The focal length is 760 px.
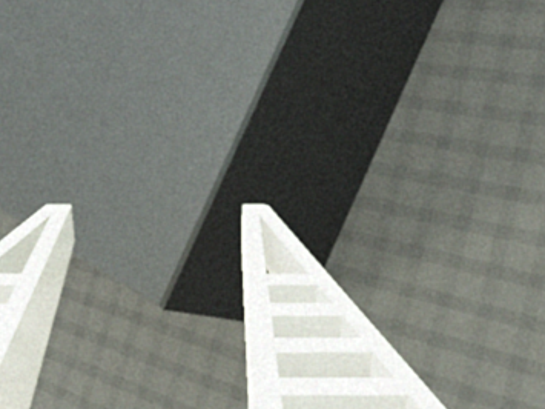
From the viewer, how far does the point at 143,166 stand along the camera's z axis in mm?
148

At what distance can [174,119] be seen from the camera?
147 mm

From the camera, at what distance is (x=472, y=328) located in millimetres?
177

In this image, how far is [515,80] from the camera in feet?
0.60

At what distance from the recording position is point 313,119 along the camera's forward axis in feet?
0.53

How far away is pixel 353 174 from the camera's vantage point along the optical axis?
18.8cm

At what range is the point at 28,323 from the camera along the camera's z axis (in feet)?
0.32
